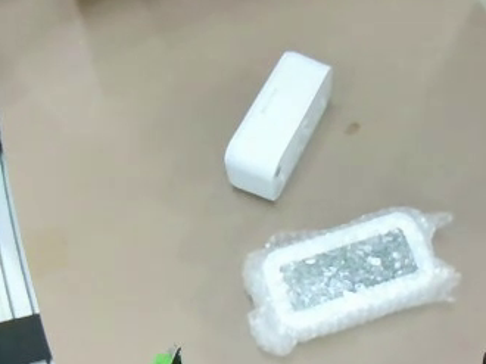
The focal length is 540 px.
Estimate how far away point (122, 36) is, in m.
0.596
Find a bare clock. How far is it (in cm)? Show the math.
Position in the image: (279, 123)
Opposite edges: (243, 191), (311, 59)
Span in pixels = sqrt((311 - 243)^2 + (191 - 59)^2) = 148 px
Actual span ≈ 13.9 cm
Distance = focal length * actual span / span in pixels = 540 * 13.9 / 148 = 50.7 cm
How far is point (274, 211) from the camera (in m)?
0.505
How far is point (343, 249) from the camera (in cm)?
43.4
